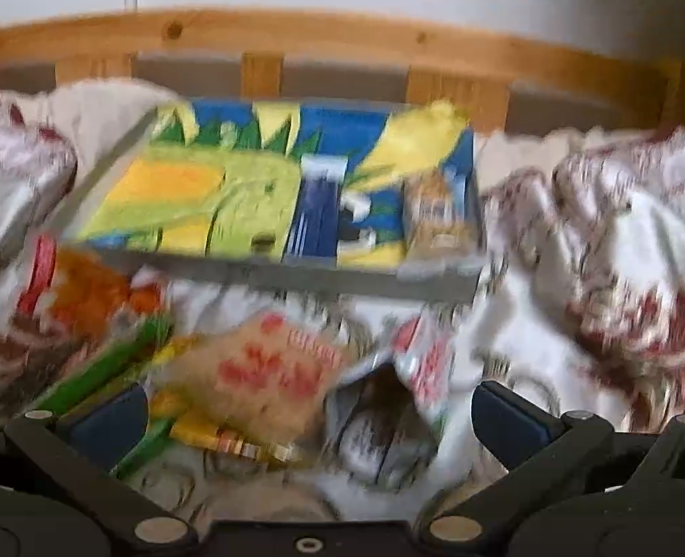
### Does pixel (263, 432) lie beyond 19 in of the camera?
No

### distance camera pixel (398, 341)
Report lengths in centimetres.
~21.1 cm

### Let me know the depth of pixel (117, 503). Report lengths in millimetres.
~59 mm

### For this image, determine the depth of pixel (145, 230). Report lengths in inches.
~16.7 in

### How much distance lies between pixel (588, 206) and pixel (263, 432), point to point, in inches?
~12.0 in

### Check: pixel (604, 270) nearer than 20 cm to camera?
No

